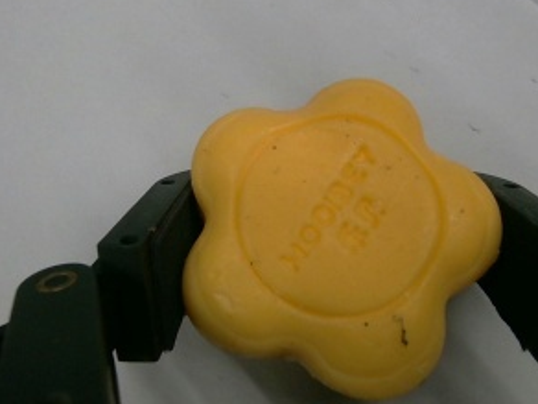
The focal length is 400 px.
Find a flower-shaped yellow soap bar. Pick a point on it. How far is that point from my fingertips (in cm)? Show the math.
Where the fingertips would meet: at (329, 205), depth ≈ 11.2 cm
Flower-shaped yellow soap bar: at (350, 233), depth ≈ 6.6 cm
Forward = object depth - fingertip depth = 6.6 - 11.2 = -4.6 cm
Right of the fingertips ≈ 0.0 cm
Down from the fingertips ≈ 0.2 cm
Straight-line distance = √(forward² + right² + down²) = √((-4.6)² + 0.0² + 0.2²) = 4.6 cm
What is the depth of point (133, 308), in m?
0.065
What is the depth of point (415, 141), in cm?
7.2
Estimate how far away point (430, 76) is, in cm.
12.5
